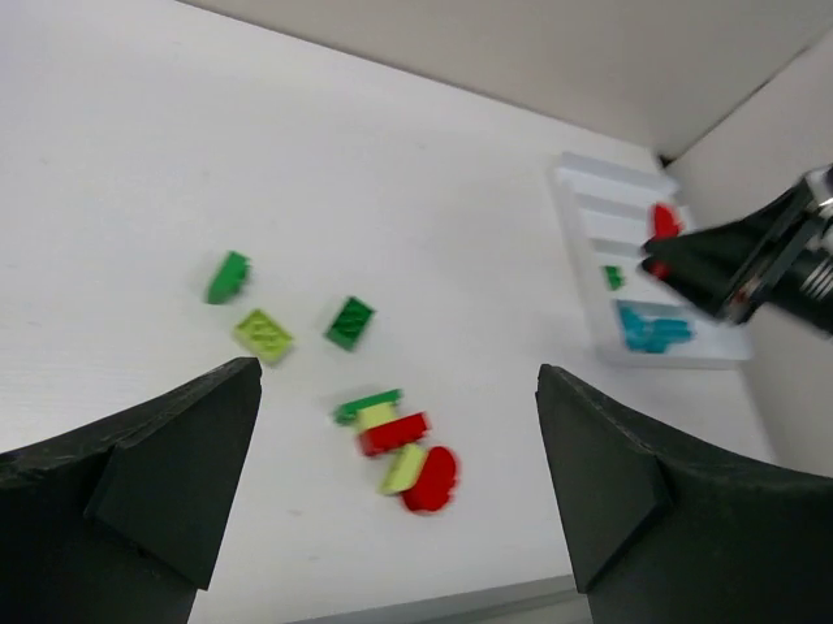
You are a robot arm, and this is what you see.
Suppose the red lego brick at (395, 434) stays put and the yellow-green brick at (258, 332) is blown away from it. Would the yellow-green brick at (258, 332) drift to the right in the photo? No.
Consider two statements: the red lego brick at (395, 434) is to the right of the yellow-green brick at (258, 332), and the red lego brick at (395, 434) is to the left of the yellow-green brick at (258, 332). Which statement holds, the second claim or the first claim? The first claim.
